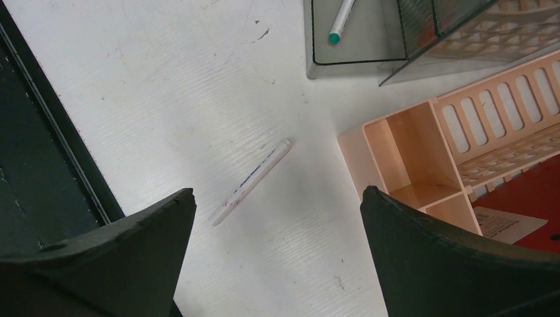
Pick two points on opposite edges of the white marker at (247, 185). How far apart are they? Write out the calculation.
Actual size ≈ 12.4 cm
Opposite edges: (211, 223), (289, 141)
Apparent size = √((289 − 211)² + (223 − 141)²) = 113 px
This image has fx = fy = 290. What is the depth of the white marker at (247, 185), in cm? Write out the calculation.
Distance from the camera = focal length × actual size / apparent size = 290 × 12.4 / 113 = 31.8 cm
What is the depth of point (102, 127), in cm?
31.1
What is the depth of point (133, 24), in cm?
31.5
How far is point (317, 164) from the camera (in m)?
0.321
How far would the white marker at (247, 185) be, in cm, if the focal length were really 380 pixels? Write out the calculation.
Distance from the camera = focal length × actual size / apparent size = 380 × 12.4 / 113 = 41.7 cm
